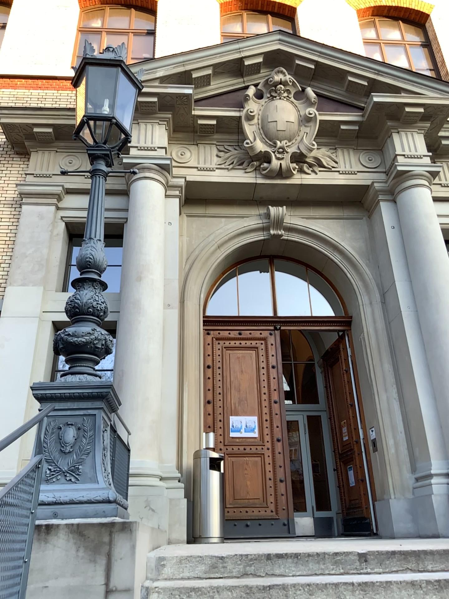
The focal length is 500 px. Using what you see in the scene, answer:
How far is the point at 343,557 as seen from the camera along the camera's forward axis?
3.02m

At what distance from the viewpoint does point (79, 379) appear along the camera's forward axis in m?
3.00

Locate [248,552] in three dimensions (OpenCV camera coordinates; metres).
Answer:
(0.15, 1.55, 2.97)

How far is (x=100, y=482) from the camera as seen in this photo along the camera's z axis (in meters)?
2.76

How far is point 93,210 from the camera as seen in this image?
146 inches

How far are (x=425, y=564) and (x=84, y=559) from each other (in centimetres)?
202

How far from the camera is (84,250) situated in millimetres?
3504

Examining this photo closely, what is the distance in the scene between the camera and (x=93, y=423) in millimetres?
2934

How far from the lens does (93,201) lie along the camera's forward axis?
12.2 ft

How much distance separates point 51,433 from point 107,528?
1.90 feet

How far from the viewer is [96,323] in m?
3.30

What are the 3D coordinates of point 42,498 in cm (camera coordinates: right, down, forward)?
(-84, 95, 231)

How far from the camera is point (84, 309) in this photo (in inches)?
131

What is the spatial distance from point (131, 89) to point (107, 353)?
2.62m

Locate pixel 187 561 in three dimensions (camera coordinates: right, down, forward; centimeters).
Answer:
(-22, 159, 294)
